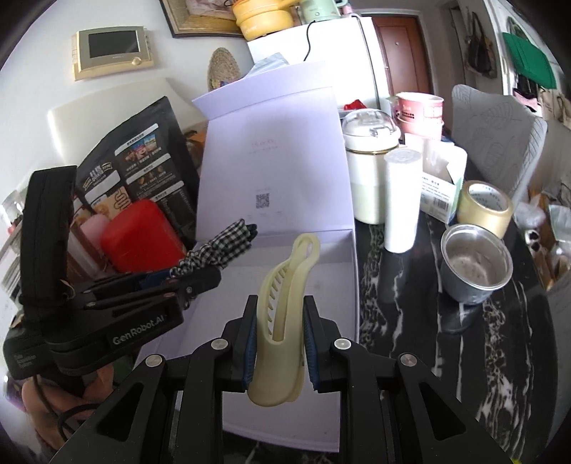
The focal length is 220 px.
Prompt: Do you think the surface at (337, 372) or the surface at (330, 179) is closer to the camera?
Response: the surface at (337, 372)

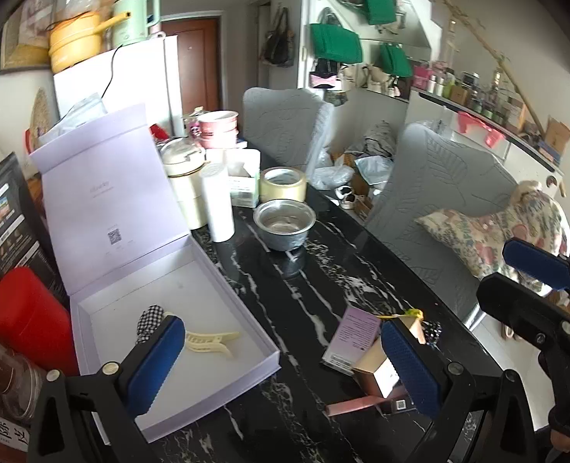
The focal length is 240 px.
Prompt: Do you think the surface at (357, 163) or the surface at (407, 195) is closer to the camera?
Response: the surface at (407, 195)

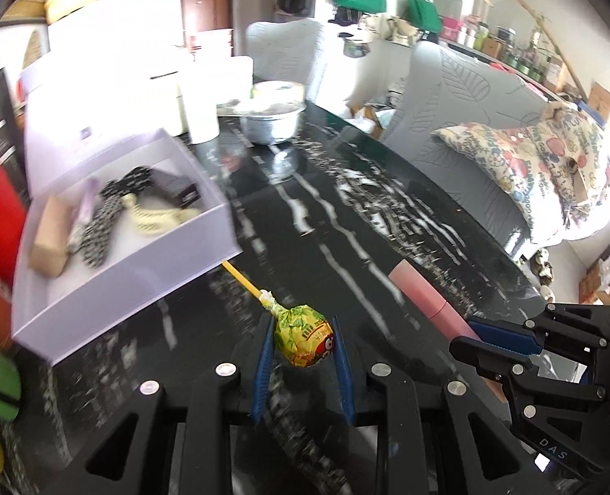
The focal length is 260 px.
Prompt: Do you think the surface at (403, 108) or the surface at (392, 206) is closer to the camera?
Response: the surface at (392, 206)

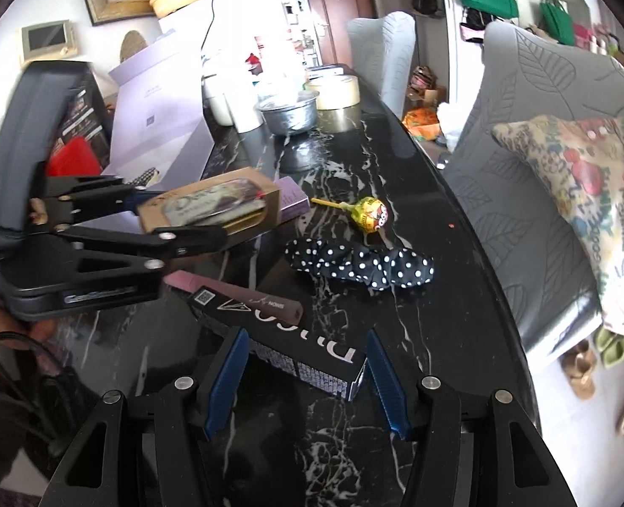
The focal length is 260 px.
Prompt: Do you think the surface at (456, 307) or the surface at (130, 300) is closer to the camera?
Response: the surface at (130, 300)

